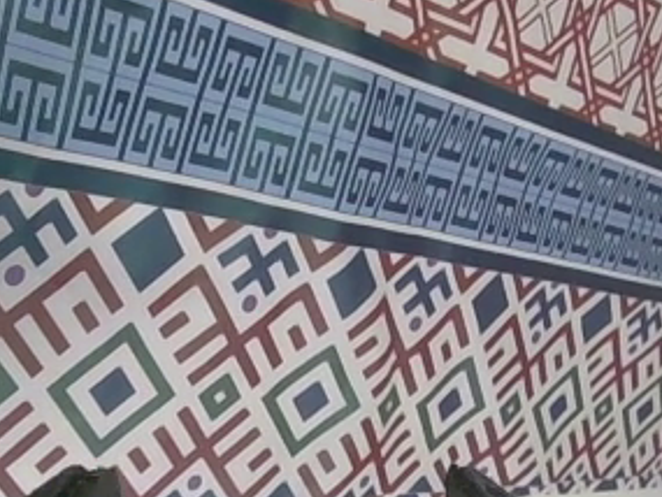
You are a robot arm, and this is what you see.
line length the spot at pixel column 507, row 412 to the spot at pixel column 5, row 112 (inches): 8.0
the spot at pixel column 581, row 214 range from camera (inches): 12.0
camera range to the spot at pixel column 507, row 412 (inches): 12.4
line length the spot at pixel column 70, row 368 to the spot at pixel column 581, row 214 (inches): 7.0
the spot at pixel column 70, row 368 vs the spot at pixel column 528, row 214 farther: spot at pixel column 528, row 214
the spot at pixel column 447, row 463 depth estimate (inches): 12.0
3D distance between the spot at pixel column 447, row 463 and the spot at pixel column 470, row 163 (inches): 4.1
